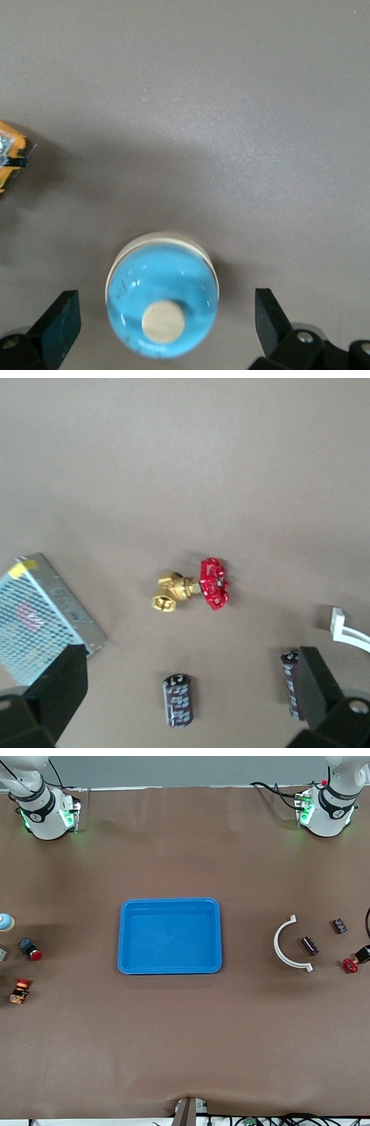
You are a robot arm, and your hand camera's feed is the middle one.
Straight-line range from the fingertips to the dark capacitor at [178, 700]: 24.5 centimeters.
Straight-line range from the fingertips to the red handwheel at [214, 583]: 17.5 centimeters.
